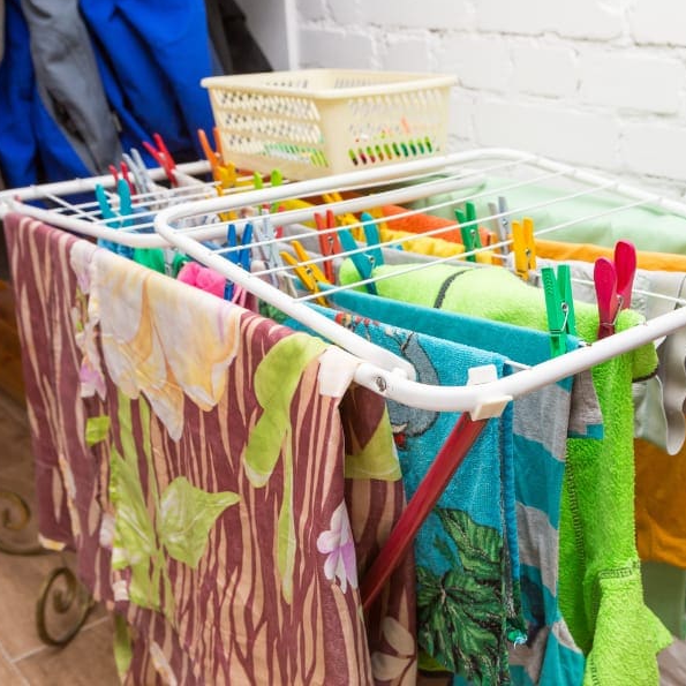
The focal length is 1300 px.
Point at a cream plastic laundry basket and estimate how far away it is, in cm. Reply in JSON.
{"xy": [329, 120], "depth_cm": 152.2}
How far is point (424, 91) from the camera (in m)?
1.612
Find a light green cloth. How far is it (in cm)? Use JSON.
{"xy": [596, 225], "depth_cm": 137.3}
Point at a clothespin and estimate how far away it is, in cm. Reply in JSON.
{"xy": [615, 285], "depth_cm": 109.1}
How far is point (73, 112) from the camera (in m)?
1.733
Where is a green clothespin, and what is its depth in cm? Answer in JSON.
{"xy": [558, 307], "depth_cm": 108.0}
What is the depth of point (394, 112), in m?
1.586
